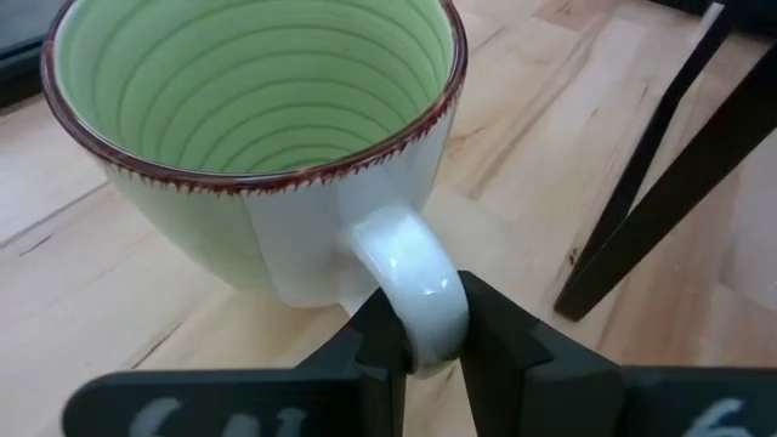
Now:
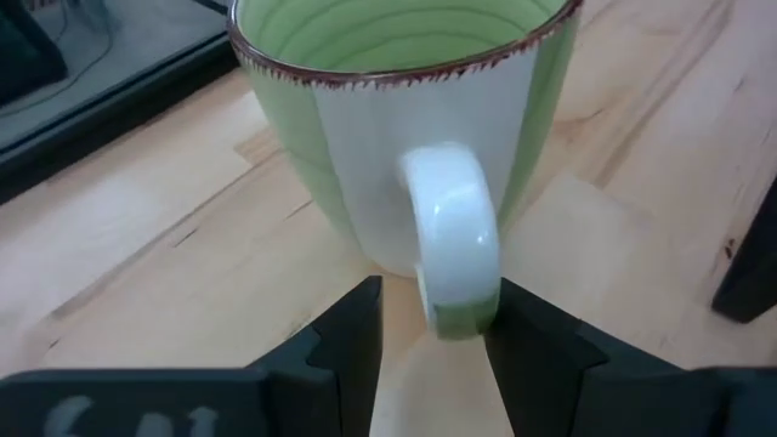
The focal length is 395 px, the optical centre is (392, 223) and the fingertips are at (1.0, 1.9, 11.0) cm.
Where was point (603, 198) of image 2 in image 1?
[478, 211]
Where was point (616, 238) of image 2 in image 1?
[483, 247]
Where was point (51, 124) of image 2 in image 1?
out of view
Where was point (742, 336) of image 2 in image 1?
[576, 334]
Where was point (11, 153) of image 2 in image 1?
out of view
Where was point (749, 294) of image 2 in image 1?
[580, 294]
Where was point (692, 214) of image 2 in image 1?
[547, 226]
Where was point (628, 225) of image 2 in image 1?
[493, 235]
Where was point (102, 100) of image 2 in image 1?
out of view
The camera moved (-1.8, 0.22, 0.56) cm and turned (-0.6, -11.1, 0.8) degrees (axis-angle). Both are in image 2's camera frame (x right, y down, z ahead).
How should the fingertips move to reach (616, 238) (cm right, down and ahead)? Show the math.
Same point in image 1: (483, 247)
Lens distortion: small
Corrected for the turn = (483, 247) rotated by (0.6, 11.1, -0.8) degrees = (569, 242)
Disparity in x = 569 - 616 = -47 px
Pixels from centre = 569 - 392 = 177 px
Depth = (focal length * move right - pixels from centre * move ahead) / disparity = (395 * (-1.8) - 177 * 0.56) / (-47) = (-711 - 99.12) / (-47) = -810.12 / (-47) = 17.2 cm
Right of the camera ≈ 9.9 cm
Down from the camera ≈ 0.7 cm
Offset = (right, down, depth) - fingertips = (9.9, 0.7, 17.2) - (1.0, 1.9, 11.0) = (8.9, -1.2, 6.2) cm
Would the fingertips close on that exact spot? no
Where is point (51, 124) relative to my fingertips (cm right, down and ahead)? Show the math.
Same point in image 1: out of view, so can't triangulate
Depth by eye ≈ 22.9 cm
Right of the camera ≈ -20.1 cm
Down from the camera ≈ -5.8 cm
Offset = (right, down, depth) - fingertips = (-20.1, -5.8, 22.9) - (1.0, 1.9, 11.0) = (-21.1, -7.7, 11.9) cm
Would the fingertips close on that exact spot? no
